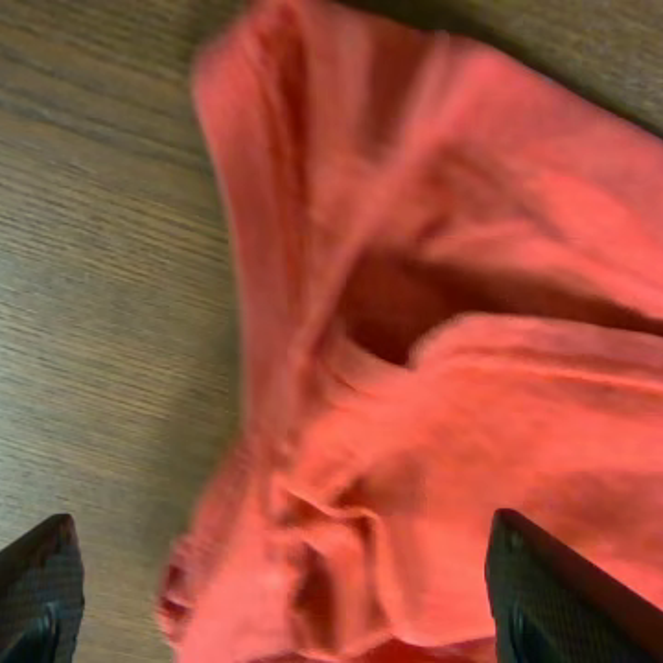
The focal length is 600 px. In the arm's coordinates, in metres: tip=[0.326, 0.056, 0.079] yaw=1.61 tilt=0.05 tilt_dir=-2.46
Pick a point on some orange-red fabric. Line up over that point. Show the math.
Orange-red fabric: pixel (547, 319)
Where the gripper would land: (296, 339)
Gap right in the image ~ 0.070 m
Gap up in the image ~ 0.005 m
Image right, in the arm's axes = (cos(yaw), sin(yaw)) = (cos(1.61), sin(1.61)) = (-0.039, 0.999)
Image up, in the arm's axes = (-sin(yaw), cos(yaw)) = (-0.999, -0.039)
Move = gap right * image right + gap up * image up = 0.070 * (-0.039, 0.999) + 0.005 * (-0.999, -0.039) = (-0.008, 0.070) m
Goal = tip + move = (0.326, 0.056) + (-0.008, 0.070) = (0.318, 0.126) m
Distance to move = sqrt((-0.008)**2 + 0.070**2) = 0.070 m
Lined up before moving (within 0.02 m)? 0.070 >= 0.02, so no
